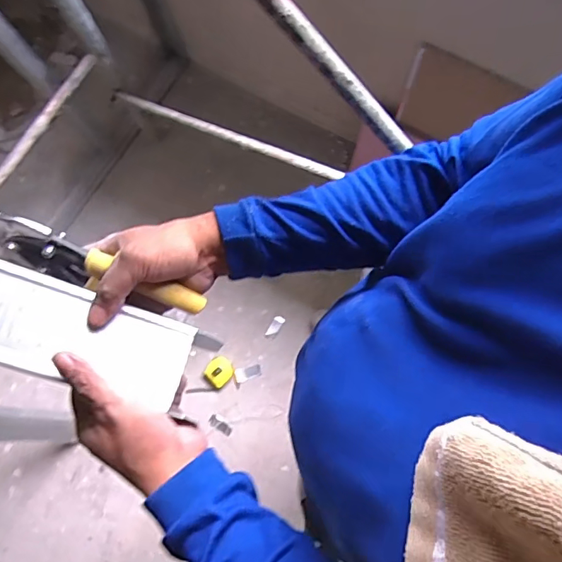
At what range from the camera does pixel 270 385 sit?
4.419 feet

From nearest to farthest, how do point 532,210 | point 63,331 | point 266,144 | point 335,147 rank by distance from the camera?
point 532,210 < point 63,331 < point 266,144 < point 335,147

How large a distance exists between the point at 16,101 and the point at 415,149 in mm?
1460

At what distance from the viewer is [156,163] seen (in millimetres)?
1468

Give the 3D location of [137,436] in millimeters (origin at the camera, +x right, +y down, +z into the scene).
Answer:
(-105, 113, 369)

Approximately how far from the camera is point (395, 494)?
23.7 cm

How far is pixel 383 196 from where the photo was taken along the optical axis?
0.402 metres

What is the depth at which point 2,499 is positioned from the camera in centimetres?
132.3

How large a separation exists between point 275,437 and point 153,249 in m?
1.039

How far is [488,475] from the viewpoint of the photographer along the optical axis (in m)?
0.168

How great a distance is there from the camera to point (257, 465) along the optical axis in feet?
4.308

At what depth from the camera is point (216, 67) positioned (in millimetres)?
1342

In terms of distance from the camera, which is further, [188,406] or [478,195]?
[188,406]

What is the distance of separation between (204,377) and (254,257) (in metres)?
0.965

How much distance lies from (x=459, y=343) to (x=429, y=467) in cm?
7.6

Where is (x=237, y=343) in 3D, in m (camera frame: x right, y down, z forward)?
(-0.118, 0.170, 1.359)

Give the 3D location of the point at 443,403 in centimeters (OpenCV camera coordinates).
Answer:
(8.4, 6.3, 24.6)

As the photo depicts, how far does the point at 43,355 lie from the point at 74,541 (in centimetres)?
116.8

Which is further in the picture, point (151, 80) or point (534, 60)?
point (151, 80)

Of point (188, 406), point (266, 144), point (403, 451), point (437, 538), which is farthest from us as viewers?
point (188, 406)

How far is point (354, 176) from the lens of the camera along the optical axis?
0.419 metres

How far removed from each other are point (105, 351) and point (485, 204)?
310 millimetres

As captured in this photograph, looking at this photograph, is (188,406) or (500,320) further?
(188,406)
